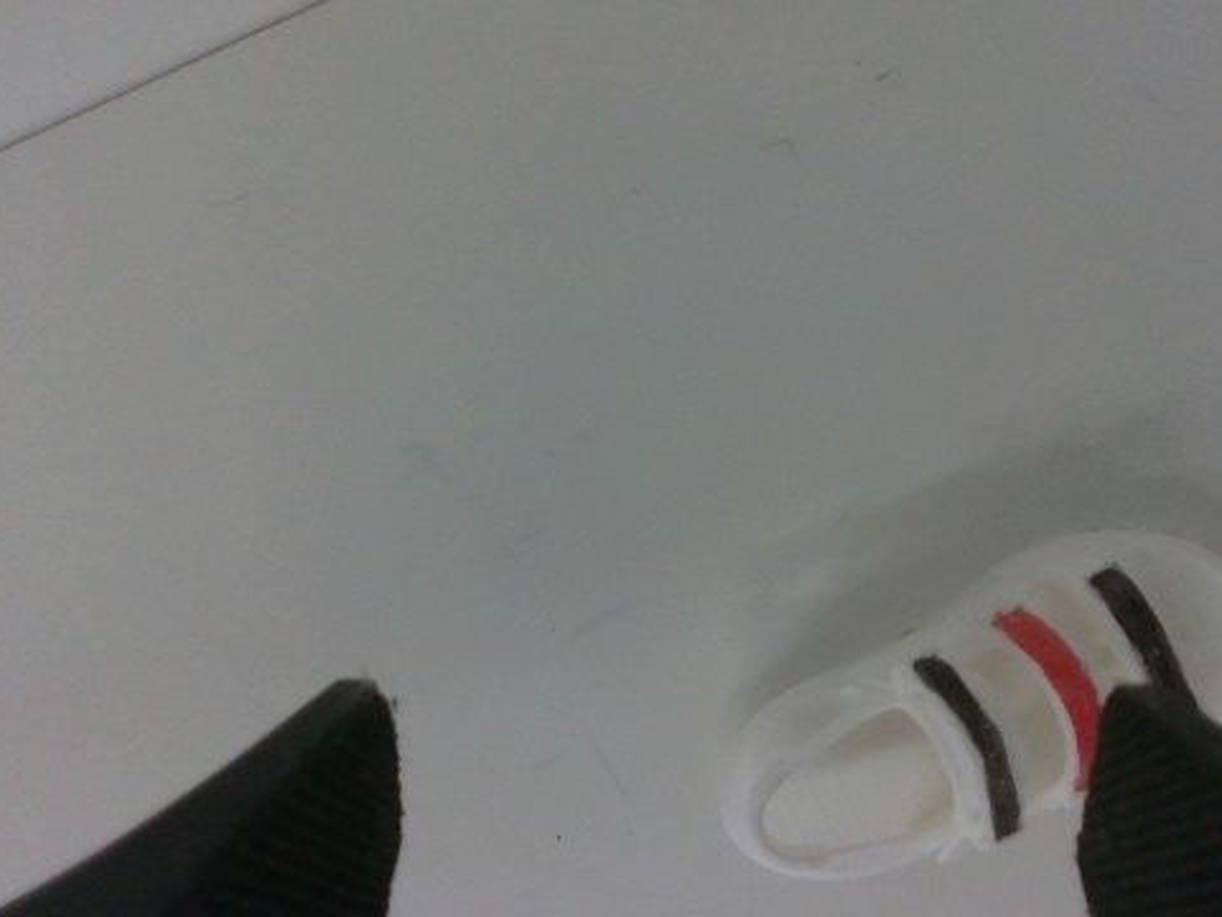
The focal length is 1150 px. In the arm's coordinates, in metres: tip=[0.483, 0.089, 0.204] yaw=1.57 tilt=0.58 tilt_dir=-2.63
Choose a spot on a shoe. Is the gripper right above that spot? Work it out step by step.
Shoe: pixel (1009, 714)
Where the gripper would land: (909, 689)
Offset right in the picture ≈ 0.021 m
Offset up in the picture ≈ -0.005 m
Picture right, in the arm's axes = (cos(yaw), sin(yaw)) = (cos(1.57), sin(1.57)) = (0.001, 1.000)
Picture up, in the arm's axes = (-sin(yaw), cos(yaw)) = (-1.000, 0.001)
Move = offset right * picture right + offset up * picture up = 0.021 * (0.001, 1.000) + (-0.005) * (-1.000, 0.001) = (0.005, 0.021) m
Target = tip + move = (0.483, 0.089) + (0.005, 0.021) = (0.488, 0.110) m
Length of the move = sqrt(0.005^2 + 0.021^2) = 0.022 m
Lined up (within 0.02 m)? 0.022 >= 0.02, so no
